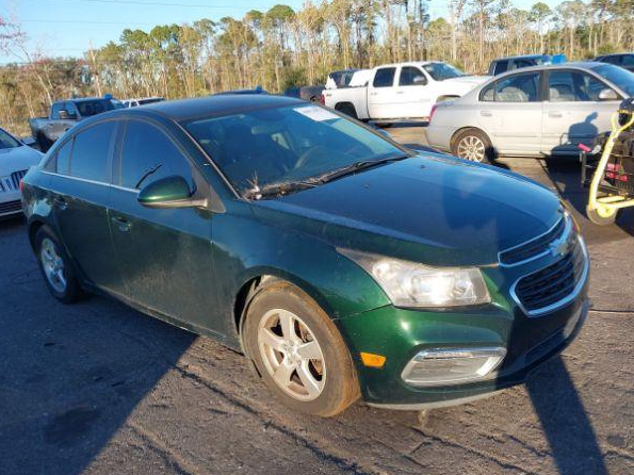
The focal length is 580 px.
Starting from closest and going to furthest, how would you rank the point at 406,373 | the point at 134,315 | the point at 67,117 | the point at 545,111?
the point at 406,373, the point at 134,315, the point at 545,111, the point at 67,117

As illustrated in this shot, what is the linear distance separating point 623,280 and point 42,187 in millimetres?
4845

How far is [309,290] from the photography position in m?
2.77

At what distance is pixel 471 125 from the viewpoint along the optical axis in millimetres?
9248

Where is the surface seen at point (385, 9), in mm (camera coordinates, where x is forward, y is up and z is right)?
(33544, 13195, 3937)

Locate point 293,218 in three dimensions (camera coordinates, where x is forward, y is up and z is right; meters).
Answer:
(2.99, 0.10, -0.12)

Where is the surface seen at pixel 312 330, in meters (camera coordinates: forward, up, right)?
(2.84, -0.46, -0.02)

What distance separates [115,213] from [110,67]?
123 ft

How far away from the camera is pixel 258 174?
137 inches

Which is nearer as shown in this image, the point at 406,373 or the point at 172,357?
the point at 406,373

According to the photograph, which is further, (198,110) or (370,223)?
(198,110)

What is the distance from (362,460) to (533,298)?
111 centimetres

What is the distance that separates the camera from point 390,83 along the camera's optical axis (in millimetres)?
16560

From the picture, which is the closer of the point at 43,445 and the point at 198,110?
the point at 43,445

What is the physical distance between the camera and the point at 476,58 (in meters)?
32.7

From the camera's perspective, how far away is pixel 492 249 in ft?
8.79

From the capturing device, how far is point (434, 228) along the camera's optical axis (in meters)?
2.80

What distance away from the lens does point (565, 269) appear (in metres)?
2.95

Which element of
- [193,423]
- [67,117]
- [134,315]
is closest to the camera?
[193,423]

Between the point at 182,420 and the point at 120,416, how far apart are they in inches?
15.1

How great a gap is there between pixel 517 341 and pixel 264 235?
1340mm

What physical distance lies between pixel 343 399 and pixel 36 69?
3375 centimetres

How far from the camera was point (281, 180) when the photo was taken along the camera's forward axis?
3483 mm
